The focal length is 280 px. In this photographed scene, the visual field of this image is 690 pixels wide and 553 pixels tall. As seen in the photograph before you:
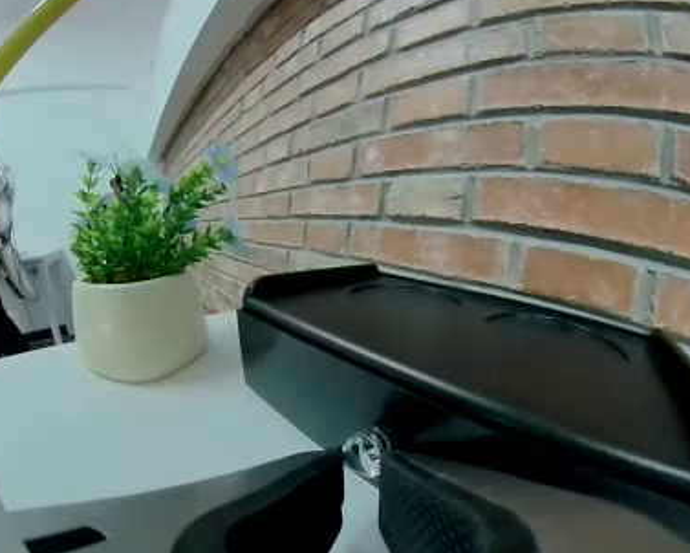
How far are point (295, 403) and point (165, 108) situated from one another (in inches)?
63.20

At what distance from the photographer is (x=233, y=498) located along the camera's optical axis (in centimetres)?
5.8

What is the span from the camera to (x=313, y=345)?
0.444 ft

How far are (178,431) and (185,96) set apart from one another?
4.696 feet

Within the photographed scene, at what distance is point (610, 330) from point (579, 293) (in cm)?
8.6

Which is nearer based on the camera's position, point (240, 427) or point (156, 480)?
point (156, 480)

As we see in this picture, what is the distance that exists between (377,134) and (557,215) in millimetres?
255

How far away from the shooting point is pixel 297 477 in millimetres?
75

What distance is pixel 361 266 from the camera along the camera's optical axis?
0.255 metres

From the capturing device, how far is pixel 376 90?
0.364m

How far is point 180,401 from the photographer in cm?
16.8

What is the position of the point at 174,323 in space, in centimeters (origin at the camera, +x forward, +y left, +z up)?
(20.2, 13.8, -3.5)

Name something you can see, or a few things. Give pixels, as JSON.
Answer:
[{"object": "small shiny catch", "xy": [359, 455]}]

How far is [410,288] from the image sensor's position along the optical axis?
8.50 inches

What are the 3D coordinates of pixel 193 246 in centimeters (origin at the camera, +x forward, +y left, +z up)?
(22.5, 13.1, 2.8)

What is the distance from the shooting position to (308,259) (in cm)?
52.2

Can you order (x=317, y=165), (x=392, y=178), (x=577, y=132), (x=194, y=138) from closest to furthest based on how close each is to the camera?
(x=577, y=132) → (x=392, y=178) → (x=317, y=165) → (x=194, y=138)

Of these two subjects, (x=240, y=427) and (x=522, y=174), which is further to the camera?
(x=522, y=174)
